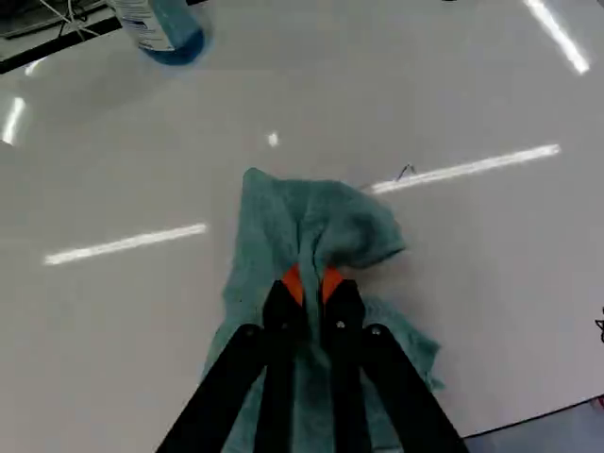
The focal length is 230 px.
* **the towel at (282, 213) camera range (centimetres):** 19.9
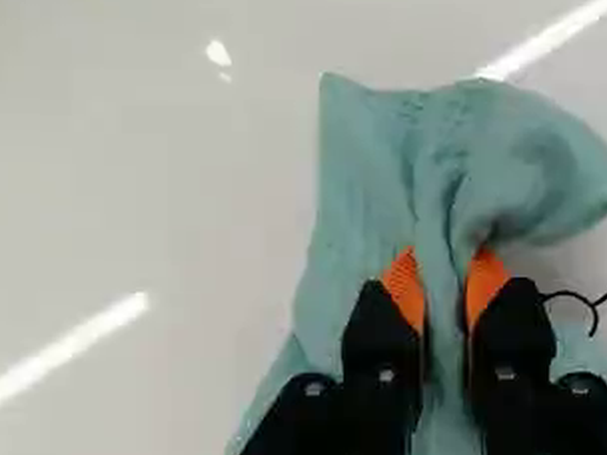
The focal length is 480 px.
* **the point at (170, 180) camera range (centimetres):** 29.3
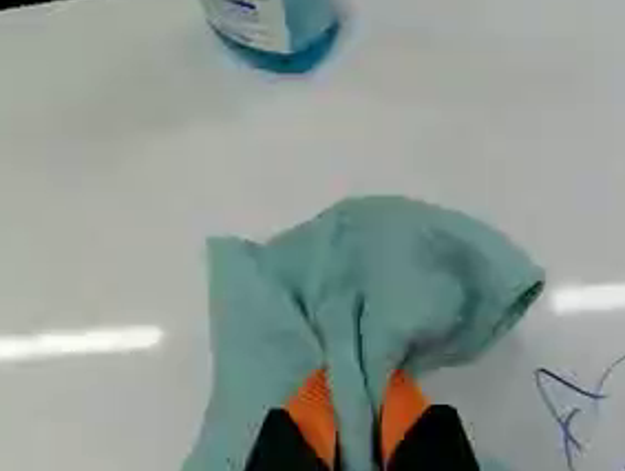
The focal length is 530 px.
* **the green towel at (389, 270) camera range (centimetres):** 19.1
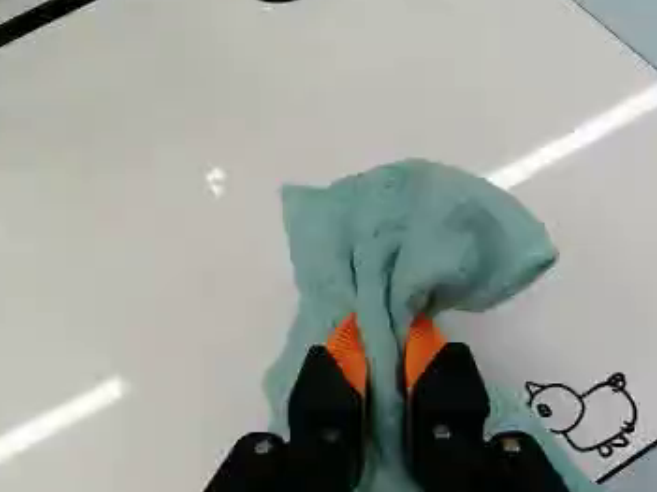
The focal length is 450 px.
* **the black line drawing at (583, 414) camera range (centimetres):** 24.1
